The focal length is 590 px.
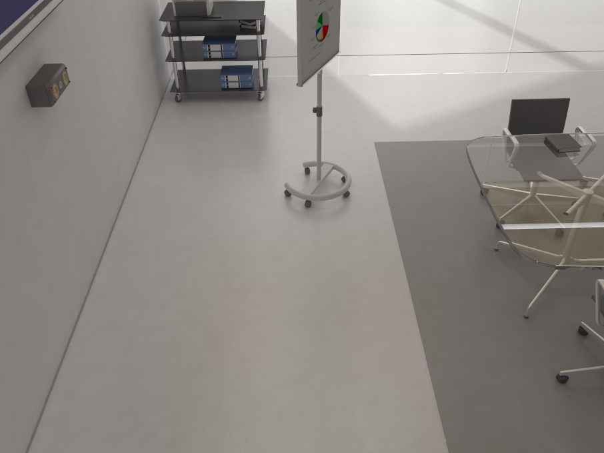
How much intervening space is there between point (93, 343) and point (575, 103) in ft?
16.6

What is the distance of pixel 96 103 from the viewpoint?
4.11 meters

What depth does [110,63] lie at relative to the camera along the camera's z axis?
175 inches

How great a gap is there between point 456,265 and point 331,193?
3.61 ft

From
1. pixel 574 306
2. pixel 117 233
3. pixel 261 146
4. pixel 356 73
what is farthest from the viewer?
pixel 356 73

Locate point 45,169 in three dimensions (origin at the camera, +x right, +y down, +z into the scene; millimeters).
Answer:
(-1410, -316, 3253)

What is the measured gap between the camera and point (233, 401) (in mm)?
3188

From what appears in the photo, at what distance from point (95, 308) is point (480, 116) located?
3.99 meters

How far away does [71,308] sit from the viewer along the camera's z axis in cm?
358

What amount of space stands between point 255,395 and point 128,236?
68.2 inches

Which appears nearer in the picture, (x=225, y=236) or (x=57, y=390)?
(x=57, y=390)

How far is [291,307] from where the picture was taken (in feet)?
12.3

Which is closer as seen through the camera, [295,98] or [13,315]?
[13,315]

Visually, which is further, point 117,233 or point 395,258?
point 117,233

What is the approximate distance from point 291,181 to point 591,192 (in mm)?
2291

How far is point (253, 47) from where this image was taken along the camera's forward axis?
606cm

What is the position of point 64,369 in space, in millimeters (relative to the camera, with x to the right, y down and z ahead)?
(-1351, 811, 3376)

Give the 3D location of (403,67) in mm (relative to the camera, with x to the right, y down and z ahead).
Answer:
(1129, -1762, 6540)

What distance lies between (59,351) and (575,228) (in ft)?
9.68

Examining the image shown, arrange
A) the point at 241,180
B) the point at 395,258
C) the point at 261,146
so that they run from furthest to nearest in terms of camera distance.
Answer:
the point at 261,146 > the point at 241,180 > the point at 395,258

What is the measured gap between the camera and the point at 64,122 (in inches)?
139

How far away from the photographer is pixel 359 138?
17.9 feet

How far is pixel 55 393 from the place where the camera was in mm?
3242
